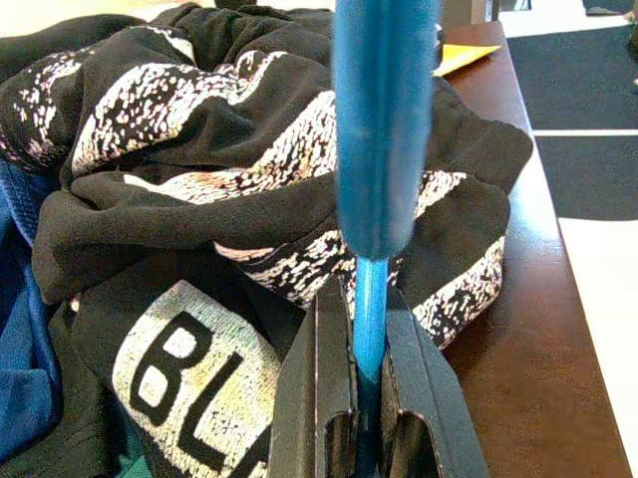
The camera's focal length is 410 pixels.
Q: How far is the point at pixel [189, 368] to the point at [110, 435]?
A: Around 4.5 centimetres.
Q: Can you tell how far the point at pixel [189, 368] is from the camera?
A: Around 12.1 centimetres.
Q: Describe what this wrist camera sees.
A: A gripper's dark jaws reach up from the bottom edge, with a blue rod-shaped object rising between them. Behind it, a crumpled pile of black fabric with speckled white patterns and lettering lies on a dark brown, glossy surface. Some blue fabric shows at the left, and black and white areas are visible on the right.
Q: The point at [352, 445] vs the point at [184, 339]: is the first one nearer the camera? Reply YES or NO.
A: YES.
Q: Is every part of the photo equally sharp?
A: No, the thick upper part of the blue object close to the camera is blurry, while the printed fabric behind it is clearer.
